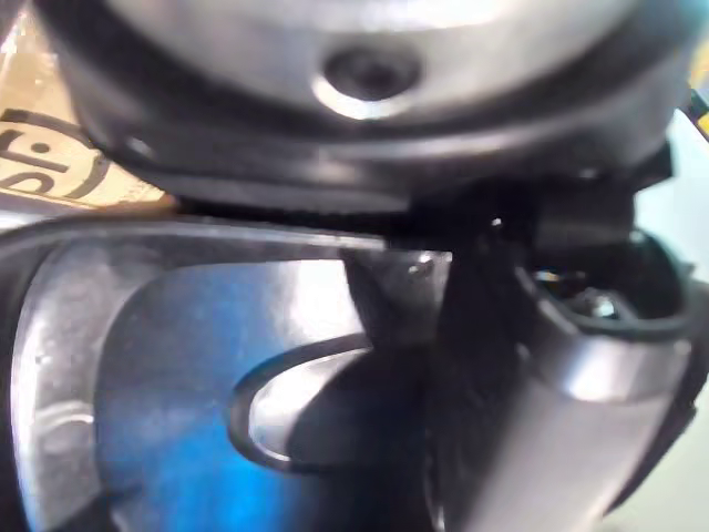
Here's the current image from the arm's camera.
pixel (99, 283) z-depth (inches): 3.3
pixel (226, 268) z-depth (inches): 3.1
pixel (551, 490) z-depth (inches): 1.6
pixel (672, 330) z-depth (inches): 1.3
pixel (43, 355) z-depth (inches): 3.6
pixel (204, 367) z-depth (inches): 3.6
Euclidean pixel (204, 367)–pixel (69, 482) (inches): 2.3
